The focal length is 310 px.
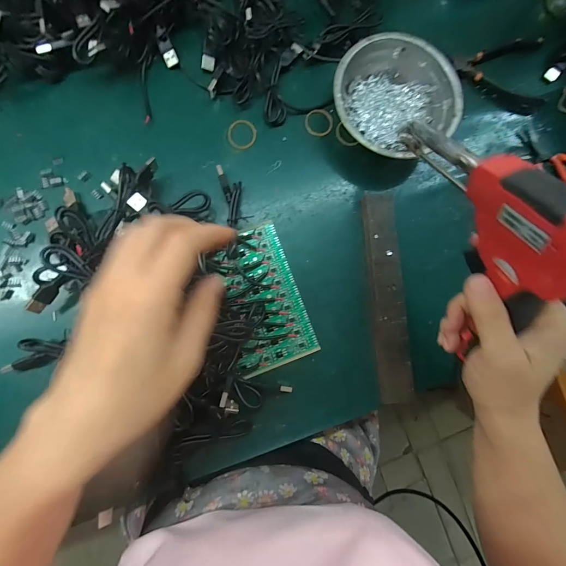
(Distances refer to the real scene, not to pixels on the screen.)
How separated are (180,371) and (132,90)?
303 mm

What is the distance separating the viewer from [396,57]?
0.327 m

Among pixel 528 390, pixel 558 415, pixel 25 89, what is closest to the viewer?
pixel 528 390

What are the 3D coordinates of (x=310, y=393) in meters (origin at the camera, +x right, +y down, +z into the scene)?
(0.028, 0.111, 0.313)

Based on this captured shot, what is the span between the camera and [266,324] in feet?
1.035

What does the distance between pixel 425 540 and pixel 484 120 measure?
112.6cm

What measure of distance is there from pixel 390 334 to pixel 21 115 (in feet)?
1.390

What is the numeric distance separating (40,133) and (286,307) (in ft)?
0.977

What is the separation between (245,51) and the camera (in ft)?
1.080

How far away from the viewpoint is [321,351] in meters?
0.318

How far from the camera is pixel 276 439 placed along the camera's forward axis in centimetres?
30.5

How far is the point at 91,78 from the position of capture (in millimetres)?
318

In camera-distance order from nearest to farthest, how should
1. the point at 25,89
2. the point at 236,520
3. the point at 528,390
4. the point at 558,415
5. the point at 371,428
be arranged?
the point at 528,390 < the point at 236,520 < the point at 25,89 < the point at 371,428 < the point at 558,415

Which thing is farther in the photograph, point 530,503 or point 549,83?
point 549,83

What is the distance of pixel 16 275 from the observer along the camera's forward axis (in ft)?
0.984

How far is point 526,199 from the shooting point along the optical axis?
0.561 ft

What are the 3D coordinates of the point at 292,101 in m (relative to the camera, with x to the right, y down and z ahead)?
(0.010, -0.194, 0.334)

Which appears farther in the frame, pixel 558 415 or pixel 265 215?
pixel 558 415

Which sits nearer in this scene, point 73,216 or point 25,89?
point 73,216

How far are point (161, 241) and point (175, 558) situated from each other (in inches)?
8.04

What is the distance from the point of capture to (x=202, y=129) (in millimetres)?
328

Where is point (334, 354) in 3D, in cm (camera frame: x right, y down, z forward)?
(5.2, 7.2, 31.7)

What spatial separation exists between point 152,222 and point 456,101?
1.044ft
